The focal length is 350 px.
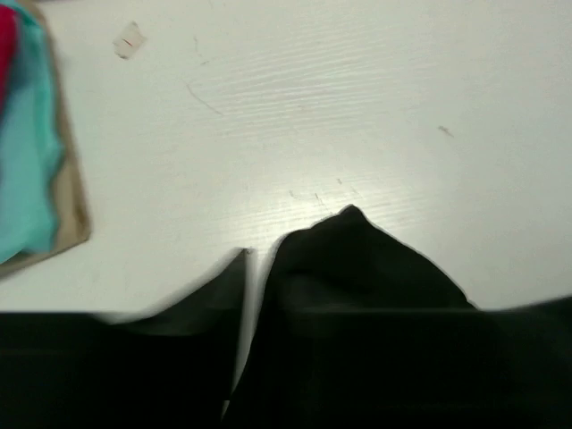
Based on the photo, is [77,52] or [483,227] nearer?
[483,227]

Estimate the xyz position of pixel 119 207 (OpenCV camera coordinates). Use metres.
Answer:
(-0.125, -0.008, 0.274)

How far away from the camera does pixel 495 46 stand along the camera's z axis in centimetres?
27.3

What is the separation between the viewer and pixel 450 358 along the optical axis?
3.7 cm

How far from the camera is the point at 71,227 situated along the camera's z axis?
26.0 centimetres

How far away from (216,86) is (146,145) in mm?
74

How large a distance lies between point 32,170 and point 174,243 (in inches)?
4.38

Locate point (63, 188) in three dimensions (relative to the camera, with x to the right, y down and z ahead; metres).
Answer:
(-0.163, -0.022, 0.262)

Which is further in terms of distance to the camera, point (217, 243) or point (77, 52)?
point (77, 52)

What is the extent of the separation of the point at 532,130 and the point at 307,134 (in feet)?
0.553

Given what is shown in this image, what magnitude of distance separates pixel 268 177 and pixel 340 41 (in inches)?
4.99

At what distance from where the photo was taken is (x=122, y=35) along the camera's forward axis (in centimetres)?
29.7

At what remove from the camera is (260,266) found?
0.853ft

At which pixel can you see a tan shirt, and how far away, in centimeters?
(76, 210), 26.7 centimeters

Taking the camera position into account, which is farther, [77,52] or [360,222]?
[77,52]

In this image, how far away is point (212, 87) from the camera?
28.4cm

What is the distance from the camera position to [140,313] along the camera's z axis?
8.0 cm

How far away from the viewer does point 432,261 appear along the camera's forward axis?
250mm
